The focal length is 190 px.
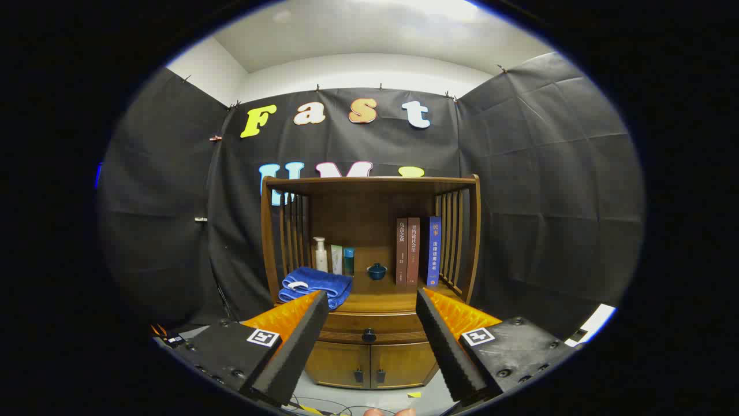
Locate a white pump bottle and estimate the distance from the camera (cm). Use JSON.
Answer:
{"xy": [320, 255], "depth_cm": 66.5}

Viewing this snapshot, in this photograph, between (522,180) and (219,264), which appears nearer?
(522,180)

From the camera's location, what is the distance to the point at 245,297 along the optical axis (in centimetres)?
103.4

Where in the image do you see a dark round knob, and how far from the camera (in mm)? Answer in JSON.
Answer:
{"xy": [368, 335], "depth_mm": 401}

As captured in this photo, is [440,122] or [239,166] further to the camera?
[440,122]

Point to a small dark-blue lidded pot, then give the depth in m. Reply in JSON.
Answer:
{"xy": [377, 271], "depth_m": 0.660}

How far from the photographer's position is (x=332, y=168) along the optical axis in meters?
1.077

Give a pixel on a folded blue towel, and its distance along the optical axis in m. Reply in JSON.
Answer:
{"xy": [316, 285], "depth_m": 0.484}

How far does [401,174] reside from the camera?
1.120 m

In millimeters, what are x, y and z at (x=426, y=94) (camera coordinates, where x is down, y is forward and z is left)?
(-1098, 1153, -414)

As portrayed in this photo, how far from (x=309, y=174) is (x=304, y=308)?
1079 millimetres

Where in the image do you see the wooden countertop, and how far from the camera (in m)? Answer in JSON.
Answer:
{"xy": [377, 300], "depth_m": 0.507}

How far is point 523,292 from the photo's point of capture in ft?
2.181

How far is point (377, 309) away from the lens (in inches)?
17.72

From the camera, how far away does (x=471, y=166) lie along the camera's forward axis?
1083 mm

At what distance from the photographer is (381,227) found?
77.2 centimetres

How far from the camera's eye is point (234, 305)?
1003mm

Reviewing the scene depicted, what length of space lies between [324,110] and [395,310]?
1351mm

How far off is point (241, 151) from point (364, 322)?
136.2 centimetres

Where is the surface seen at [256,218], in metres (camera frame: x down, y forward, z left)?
(0.021, 1.029, 0.738)

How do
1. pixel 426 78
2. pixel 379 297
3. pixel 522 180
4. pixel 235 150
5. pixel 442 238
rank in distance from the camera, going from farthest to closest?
pixel 426 78 > pixel 235 150 > pixel 522 180 > pixel 442 238 > pixel 379 297

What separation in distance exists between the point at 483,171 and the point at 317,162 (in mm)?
1024
